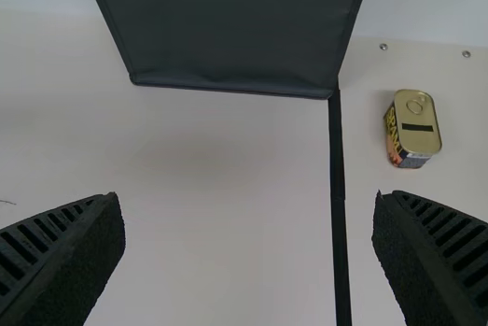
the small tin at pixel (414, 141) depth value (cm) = 46
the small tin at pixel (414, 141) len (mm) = 108
